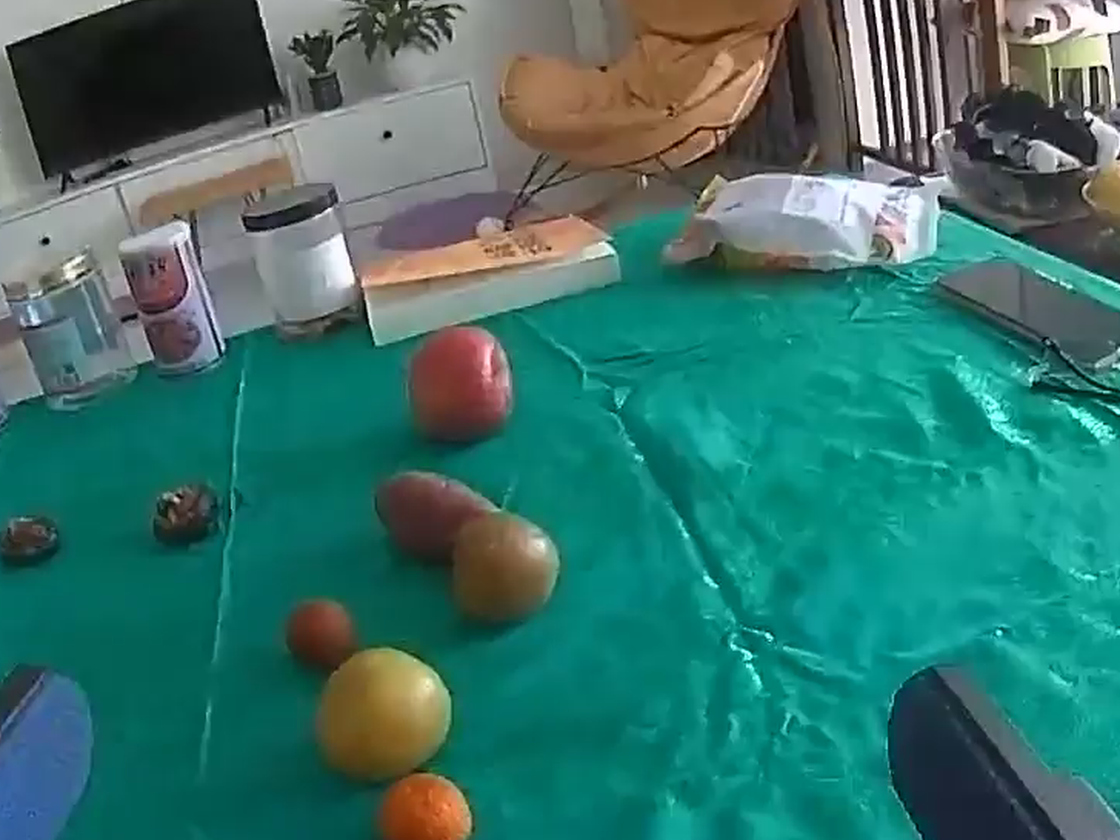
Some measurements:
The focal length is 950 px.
Toward the red apple: must the green cloth at (797,496) shift left or right in the frame?
(1) right
(2) left
2
which way should the yellow-green fruit at (379,711) move sideways to be horizontally centered in the image? choose one please.
(1) right
(2) left
1
Is the red apple too wide to fit in a gripper that opens to 3.4 centimetres?
(1) Yes
(2) No
1
To put the yellow-green fruit at (379,711) at the red apple, which way in the frame must it move? Choose up or down.
(1) down
(2) up
2
Is the yellow-green fruit at (379,711) farther from the camera than the red apple? Choose farther if so, closer if not.
(1) closer
(2) farther
1
